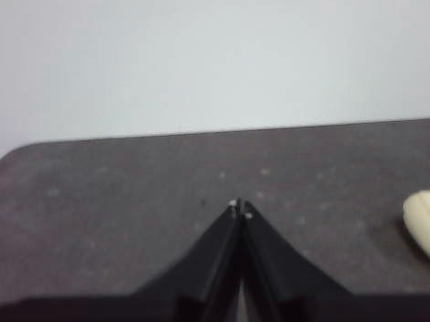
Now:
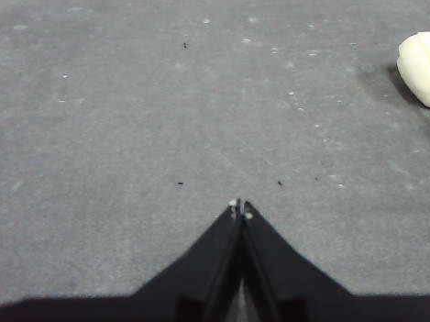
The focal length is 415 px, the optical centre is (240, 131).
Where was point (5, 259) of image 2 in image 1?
out of view
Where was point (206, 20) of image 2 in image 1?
[222, 174]
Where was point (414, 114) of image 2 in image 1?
[427, 275]
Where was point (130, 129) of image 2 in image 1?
hidden
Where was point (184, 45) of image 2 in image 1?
[202, 203]
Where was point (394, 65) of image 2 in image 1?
[402, 220]
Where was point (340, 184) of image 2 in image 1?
out of view
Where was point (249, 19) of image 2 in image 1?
[262, 171]
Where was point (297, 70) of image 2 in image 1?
[309, 226]
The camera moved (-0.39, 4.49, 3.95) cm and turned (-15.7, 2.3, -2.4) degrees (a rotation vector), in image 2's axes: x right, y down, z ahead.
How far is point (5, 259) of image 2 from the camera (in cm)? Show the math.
Same point in image 1: out of view, so can't triangulate
Depth by eye: about 24.6 cm
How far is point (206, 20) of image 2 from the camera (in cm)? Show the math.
Same point in image 1: (222, 174)
Lens distortion: small
With the camera's turn undone = (222, 174) rotated by (15.7, -2.3, 2.4) degrees = (206, 58)
Parallax in y = 58 - 20 = 38 px
Pixels from centre = 58 - 131 = -73 px
Depth = (focal length * move down - pixels from centre * move ahead) / parallax = (415 * 4.49 - (-73) * 3.95) / 38 = (1863.35 - (-288.35)) / 38 = 2151.7 / 38 = 56.6 cm
